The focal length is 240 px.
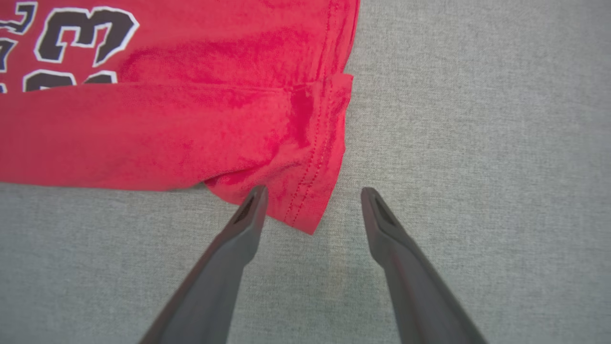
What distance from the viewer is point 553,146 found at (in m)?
0.14

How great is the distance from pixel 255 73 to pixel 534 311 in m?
0.23

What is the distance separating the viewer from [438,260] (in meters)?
0.14

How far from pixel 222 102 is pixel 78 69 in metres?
0.11

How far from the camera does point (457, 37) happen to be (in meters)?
0.16

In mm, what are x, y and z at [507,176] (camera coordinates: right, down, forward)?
(127, 4, 142)

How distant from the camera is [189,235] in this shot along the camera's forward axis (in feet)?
0.47

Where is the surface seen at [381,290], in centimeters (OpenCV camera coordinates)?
(4.6, 7.2, 13.8)

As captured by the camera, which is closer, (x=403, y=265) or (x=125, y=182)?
(x=403, y=265)

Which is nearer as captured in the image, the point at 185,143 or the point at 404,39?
the point at 185,143

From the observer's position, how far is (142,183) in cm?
13.6

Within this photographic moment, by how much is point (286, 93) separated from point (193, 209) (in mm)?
91

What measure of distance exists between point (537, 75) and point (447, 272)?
0.485ft

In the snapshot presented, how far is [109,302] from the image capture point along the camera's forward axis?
0.469 ft

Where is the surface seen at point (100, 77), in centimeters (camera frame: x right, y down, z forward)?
(-13.0, -5.9, 14.3)

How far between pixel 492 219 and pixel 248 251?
0.481ft

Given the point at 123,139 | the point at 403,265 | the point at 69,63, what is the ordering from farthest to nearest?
the point at 69,63 → the point at 123,139 → the point at 403,265

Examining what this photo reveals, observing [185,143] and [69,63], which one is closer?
[185,143]

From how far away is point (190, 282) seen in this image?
0.06m

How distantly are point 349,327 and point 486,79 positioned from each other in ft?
0.59

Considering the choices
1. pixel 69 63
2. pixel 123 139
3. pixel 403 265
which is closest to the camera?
pixel 403 265

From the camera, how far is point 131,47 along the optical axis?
145 mm

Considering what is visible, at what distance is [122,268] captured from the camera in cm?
14.3
